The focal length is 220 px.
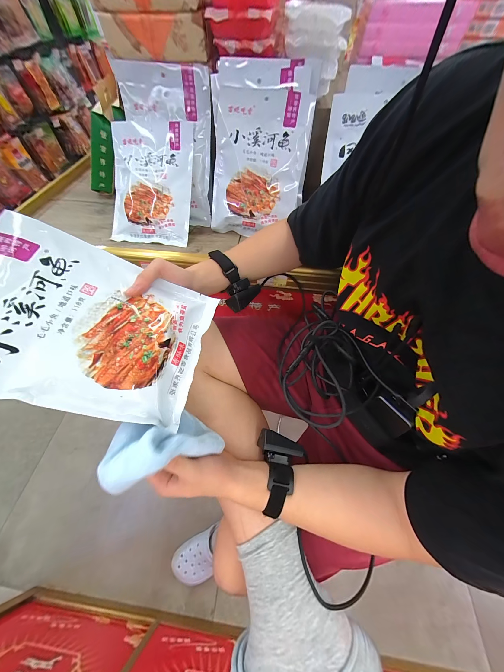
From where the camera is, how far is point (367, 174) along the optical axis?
0.246m

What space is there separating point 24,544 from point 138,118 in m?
1.342

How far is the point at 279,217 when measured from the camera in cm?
53.8

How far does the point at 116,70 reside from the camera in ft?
1.534

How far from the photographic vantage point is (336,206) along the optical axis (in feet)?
1.003

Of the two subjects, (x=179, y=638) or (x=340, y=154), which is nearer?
(x=340, y=154)

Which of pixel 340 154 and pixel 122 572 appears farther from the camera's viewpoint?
pixel 122 572

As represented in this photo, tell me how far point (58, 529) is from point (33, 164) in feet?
6.980

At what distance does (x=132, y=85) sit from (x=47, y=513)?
131.7cm

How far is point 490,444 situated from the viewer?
18.0cm

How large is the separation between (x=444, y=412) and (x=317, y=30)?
2.180ft

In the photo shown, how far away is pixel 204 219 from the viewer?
593 mm

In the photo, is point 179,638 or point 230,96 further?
point 179,638

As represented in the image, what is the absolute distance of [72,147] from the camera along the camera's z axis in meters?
1.833

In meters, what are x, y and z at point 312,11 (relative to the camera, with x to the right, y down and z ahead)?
(0.108, -0.582, 0.395)

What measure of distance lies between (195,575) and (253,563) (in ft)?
2.012

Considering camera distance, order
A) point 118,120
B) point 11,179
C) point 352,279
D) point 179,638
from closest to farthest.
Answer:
1. point 352,279
2. point 118,120
3. point 179,638
4. point 11,179

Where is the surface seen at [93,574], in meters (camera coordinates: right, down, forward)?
(-0.519, 0.780, 0.721)

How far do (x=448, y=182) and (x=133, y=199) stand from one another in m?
0.602

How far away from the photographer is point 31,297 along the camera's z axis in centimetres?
24.1

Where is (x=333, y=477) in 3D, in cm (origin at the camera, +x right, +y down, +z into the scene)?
(11.7, 20.4, 31.8)

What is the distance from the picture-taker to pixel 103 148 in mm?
570

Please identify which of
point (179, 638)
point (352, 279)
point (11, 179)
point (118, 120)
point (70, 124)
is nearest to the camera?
point (352, 279)
